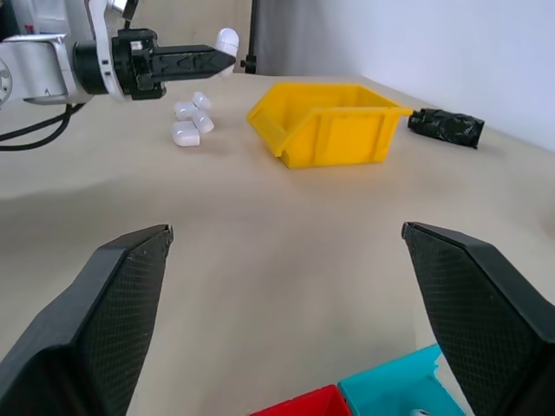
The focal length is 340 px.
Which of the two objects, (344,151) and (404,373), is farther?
(344,151)

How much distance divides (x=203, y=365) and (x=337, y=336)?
0.087m

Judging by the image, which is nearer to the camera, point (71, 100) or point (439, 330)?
point (439, 330)

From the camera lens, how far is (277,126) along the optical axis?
0.420m

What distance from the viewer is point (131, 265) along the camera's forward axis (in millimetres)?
74

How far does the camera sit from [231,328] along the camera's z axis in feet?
0.731

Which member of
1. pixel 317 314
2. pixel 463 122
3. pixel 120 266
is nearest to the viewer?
pixel 120 266

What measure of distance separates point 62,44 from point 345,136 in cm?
30.5

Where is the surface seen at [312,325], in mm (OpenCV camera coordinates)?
(27, 80, 231)

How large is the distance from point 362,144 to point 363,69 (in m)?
0.614

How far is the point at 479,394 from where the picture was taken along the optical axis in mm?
68

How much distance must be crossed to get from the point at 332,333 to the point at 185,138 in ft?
1.032

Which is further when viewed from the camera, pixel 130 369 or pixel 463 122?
pixel 463 122

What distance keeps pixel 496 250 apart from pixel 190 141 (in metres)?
0.413

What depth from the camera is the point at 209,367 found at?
19.8cm

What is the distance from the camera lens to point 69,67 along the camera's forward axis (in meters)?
0.265

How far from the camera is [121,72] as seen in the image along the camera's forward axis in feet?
0.912

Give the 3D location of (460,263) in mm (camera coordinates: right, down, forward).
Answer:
(41, 12, 75)

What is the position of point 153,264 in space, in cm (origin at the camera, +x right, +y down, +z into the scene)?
(-3.1, 1.5, 8.7)

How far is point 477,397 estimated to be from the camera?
69 mm

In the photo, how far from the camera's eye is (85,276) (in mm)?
66

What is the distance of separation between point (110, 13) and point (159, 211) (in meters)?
0.167

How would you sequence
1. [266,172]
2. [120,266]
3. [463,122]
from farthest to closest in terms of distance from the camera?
[463,122] > [266,172] > [120,266]
